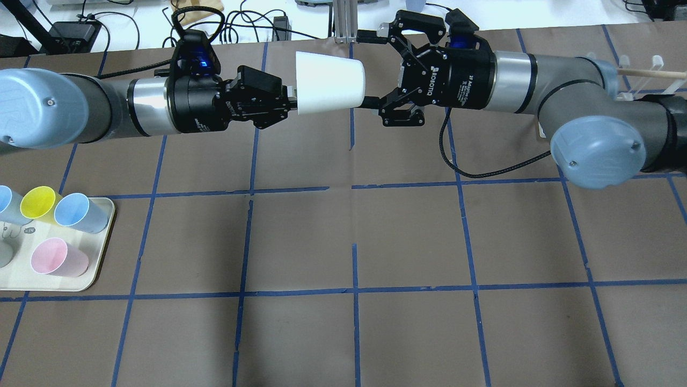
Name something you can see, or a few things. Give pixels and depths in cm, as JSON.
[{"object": "yellow plastic cup", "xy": [39, 203], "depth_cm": 85.7}, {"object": "cream white plastic cup", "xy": [7, 246], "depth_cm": 85.5}, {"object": "pink plastic cup", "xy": [54, 256], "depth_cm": 81.3}]
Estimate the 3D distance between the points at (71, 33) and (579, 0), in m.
1.645
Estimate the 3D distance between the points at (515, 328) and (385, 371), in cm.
27.1
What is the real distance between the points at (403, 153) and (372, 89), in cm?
21.1
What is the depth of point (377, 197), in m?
0.869
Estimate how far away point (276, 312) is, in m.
0.774
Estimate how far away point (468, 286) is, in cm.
77.6
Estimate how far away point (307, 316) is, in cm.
77.0
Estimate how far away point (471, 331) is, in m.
0.741
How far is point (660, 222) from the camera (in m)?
0.810
